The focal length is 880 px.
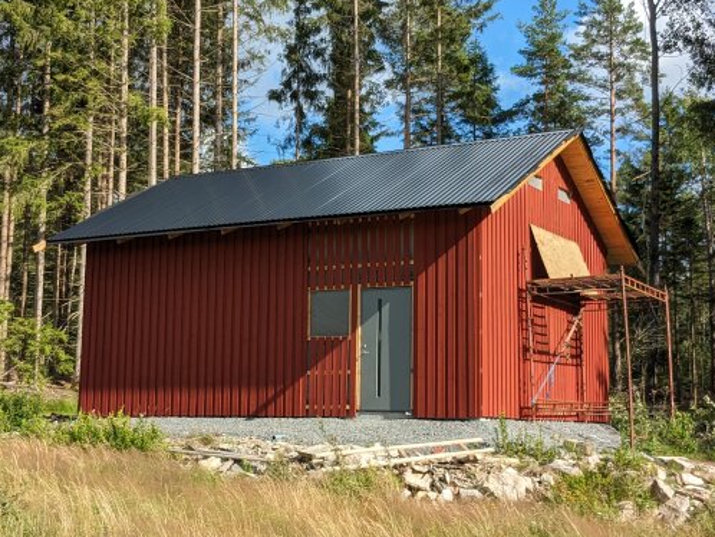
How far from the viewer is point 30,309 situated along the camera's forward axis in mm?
37834

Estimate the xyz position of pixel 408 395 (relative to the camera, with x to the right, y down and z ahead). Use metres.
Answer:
(0.87, 2.17, 15.01)

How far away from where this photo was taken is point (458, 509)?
8.47 metres

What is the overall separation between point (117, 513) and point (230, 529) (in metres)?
1.11

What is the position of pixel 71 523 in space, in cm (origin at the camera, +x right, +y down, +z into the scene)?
(-218, 194, 667)

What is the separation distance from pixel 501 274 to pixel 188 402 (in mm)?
6428

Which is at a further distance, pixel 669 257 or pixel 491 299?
pixel 669 257

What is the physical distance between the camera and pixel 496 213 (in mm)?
15576

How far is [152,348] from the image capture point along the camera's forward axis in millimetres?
17525

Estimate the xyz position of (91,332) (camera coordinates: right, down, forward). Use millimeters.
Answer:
(-5568, 1335, 18261)

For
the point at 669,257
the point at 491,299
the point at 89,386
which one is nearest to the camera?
the point at 491,299

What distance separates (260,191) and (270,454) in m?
7.84

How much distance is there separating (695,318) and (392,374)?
112ft

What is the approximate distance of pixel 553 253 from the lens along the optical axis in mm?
17038

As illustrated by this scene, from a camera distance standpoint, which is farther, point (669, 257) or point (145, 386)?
point (669, 257)

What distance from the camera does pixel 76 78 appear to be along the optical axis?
81.3 feet

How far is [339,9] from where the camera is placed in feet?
110

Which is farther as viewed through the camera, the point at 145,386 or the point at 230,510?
the point at 145,386

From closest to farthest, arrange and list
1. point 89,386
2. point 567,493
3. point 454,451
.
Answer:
point 567,493, point 454,451, point 89,386

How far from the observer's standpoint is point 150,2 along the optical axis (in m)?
26.1

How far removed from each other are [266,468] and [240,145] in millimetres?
25908

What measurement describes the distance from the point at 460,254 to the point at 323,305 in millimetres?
2695

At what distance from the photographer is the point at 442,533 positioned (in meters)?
7.25
